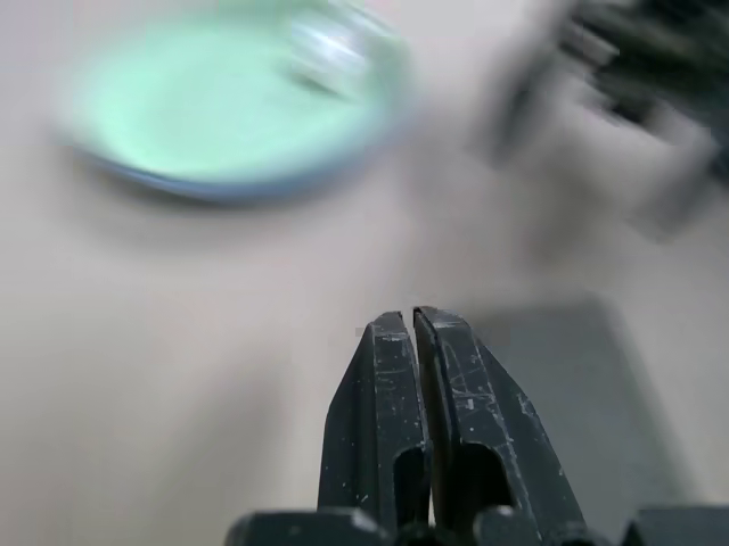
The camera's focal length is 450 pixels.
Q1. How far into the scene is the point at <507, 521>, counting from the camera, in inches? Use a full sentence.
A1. Seen from the camera, the point at <507, 521> lies at a depth of 2.1 inches.

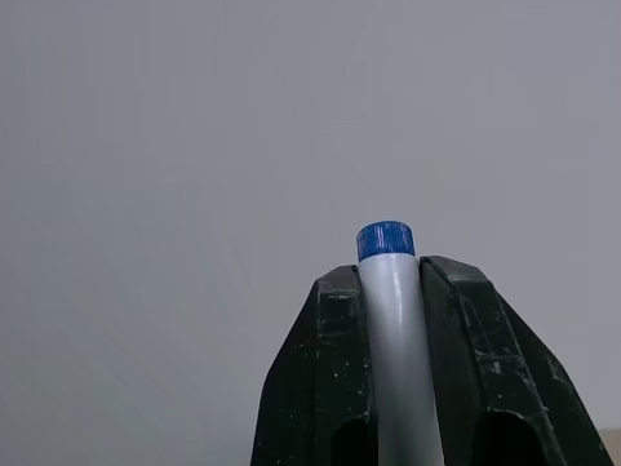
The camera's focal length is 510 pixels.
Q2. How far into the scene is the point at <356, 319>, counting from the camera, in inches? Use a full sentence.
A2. Seen from the camera, the point at <356, 319> lies at a depth of 2.9 inches.

